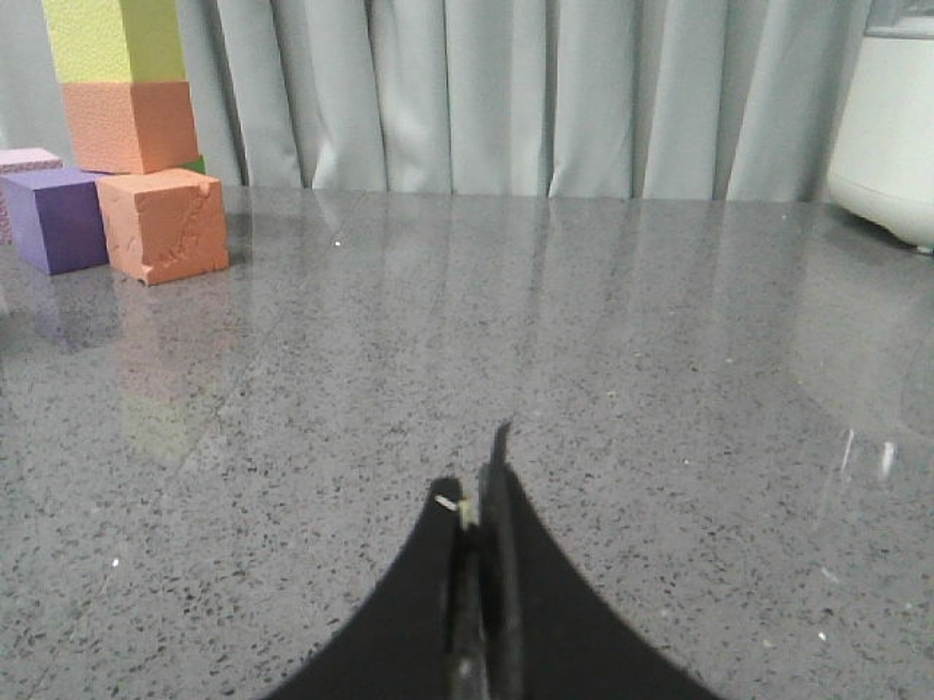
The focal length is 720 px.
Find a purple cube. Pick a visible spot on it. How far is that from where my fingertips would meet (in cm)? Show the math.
Where the fingertips would meet: pixel (481, 530), depth ≈ 11.7 cm
Purple cube: pixel (53, 207), depth ≈ 48.3 cm
Forward = object depth - fingertip depth = 48.3 - 11.7 = 36.6 cm
Right of the fingertips ≈ -27.6 cm
Down from the fingertips ≈ -11.5 cm
Total distance = √(forward² + right² + down²) = √(36.6² + (-27.6)² + (-11.5)²) = 47.3 cm
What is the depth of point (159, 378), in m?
0.362
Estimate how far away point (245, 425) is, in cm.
32.3
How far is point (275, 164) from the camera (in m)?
0.762
